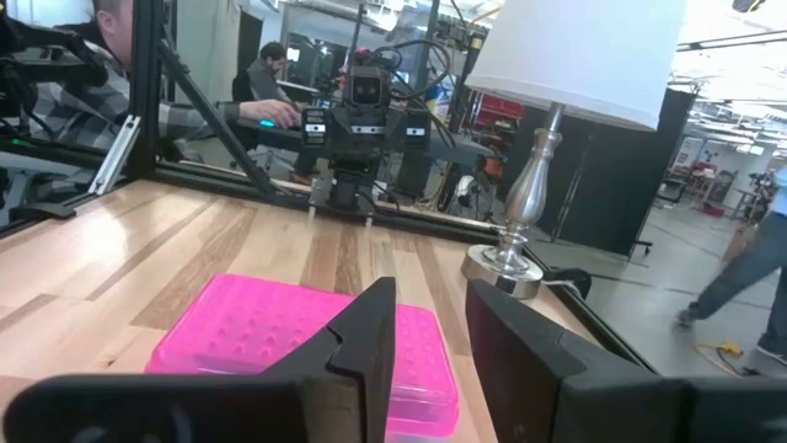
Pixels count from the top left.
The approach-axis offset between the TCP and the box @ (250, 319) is 16.4 cm.
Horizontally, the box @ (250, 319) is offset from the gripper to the left.
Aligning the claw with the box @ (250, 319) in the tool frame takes 12.1 cm left and 11.9 cm down.
